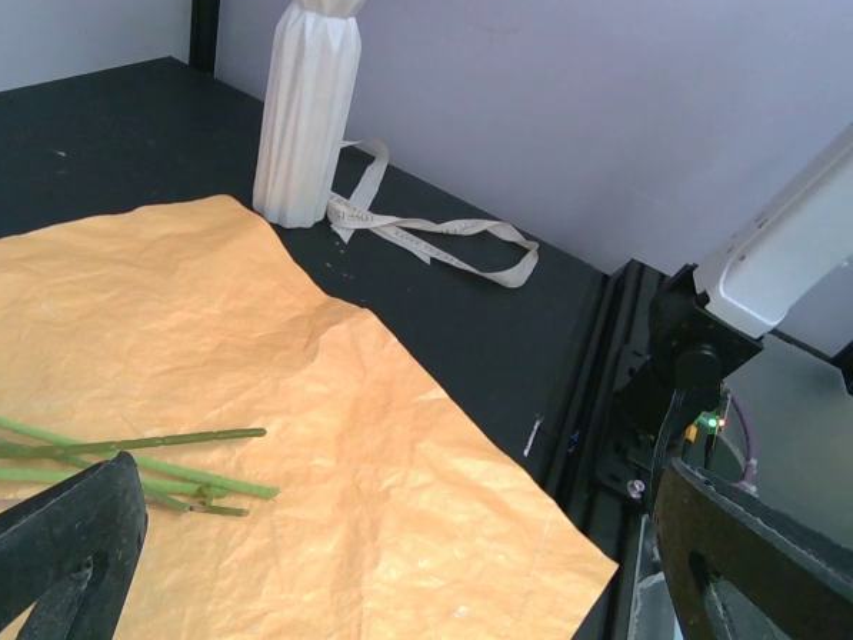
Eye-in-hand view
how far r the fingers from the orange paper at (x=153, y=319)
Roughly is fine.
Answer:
Distance from the claw tips to the orange paper at (x=153, y=319) is estimated at 16 inches.
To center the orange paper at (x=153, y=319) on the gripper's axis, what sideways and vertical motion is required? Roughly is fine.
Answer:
In the gripper frame, pointing the fingers straight at the orange paper at (x=153, y=319) calls for a shift of 8 inches left and 5 inches down.
